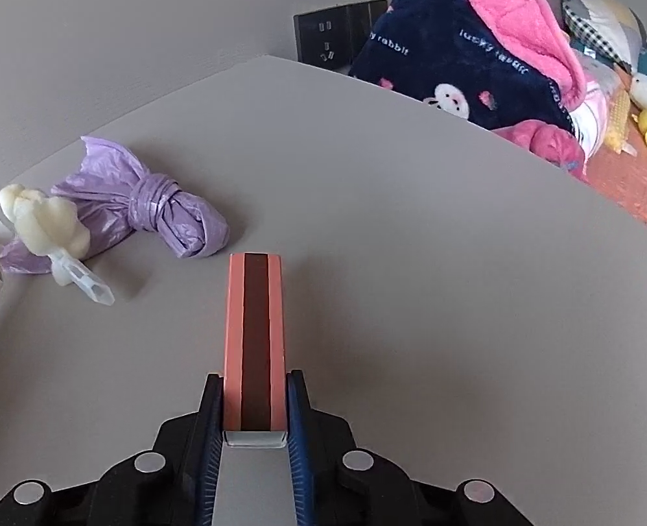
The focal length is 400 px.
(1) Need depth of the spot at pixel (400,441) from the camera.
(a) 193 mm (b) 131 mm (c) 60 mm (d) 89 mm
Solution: (b)
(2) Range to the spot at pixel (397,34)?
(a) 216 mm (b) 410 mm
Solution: (b)
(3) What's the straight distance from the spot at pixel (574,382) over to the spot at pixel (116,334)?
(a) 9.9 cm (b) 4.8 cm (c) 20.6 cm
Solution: (c)
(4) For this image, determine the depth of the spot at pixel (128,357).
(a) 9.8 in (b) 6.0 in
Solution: (b)
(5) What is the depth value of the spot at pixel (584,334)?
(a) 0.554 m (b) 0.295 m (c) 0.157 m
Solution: (c)
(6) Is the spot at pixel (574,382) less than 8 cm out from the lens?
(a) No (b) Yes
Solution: (a)
